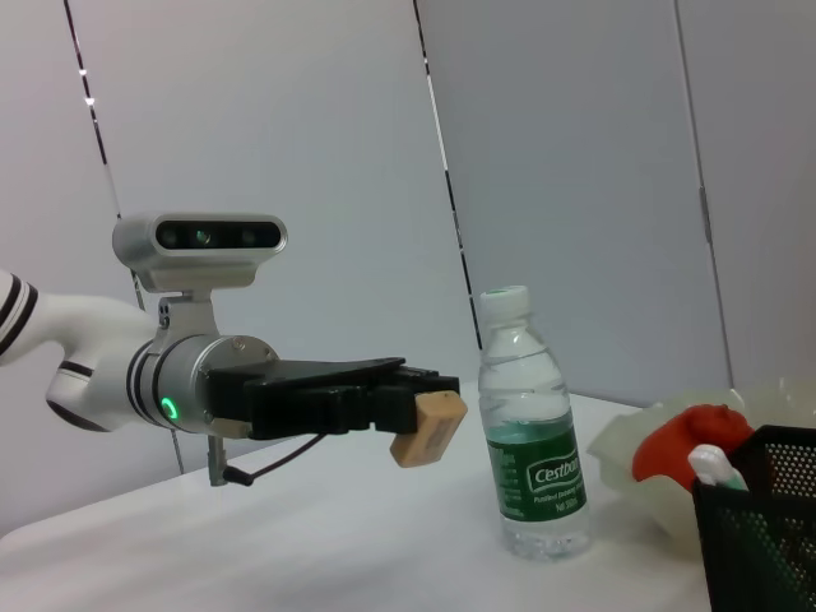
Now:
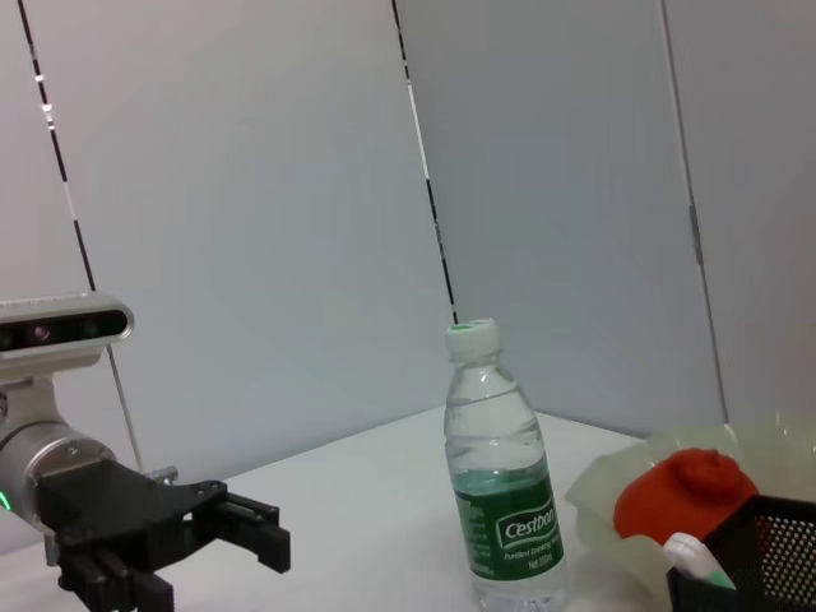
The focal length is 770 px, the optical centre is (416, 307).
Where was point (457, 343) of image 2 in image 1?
[492, 306]
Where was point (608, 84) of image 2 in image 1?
[623, 77]
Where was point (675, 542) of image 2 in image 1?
[698, 451]
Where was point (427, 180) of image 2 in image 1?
[446, 171]
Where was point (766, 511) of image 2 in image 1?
[776, 440]
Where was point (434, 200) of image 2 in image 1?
[452, 191]
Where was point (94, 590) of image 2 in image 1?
moved
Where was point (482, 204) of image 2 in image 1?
[499, 193]
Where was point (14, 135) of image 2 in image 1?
[60, 125]
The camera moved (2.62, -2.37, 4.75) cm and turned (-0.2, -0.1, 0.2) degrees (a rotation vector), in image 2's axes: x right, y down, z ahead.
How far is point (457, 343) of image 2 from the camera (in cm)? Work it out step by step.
Same point in image 1: (492, 306)
Lens distortion: small
With the camera's turn undone = (492, 306) rotated by (0.2, 0.1, -0.2) degrees = (493, 303)
Shift in y = 303 − 343 = -40 px
Pixels from centre = 303 − 307 = -4 px
Depth = (focal length × move down − pixels from centre × move ahead) ÷ shift = (770 × (-2.37) − (-4) × 4.75) ÷ (-40) = (-1824.9 − (-19)) ÷ (-40) = -1805.9 ÷ (-40) = 45.1 cm
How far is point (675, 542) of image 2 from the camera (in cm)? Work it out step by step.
Same point in image 1: (698, 451)
Lens distortion: small
With the camera's turn undone = (698, 451) rotated by (0.2, 0.1, -0.2) degrees = (700, 447)
Shift in y = 447 − 542 = -95 px
Pixels from centre = 447 − 307 = 140 px
Depth = (focal length × move down − pixels from centre × move ahead) ÷ shift = (770 × (-2.37) − 140 × 4.75) ÷ (-95) = (-1824.9 − 665) ÷ (-95) = -2489.9 ÷ (-95) = 26.2 cm
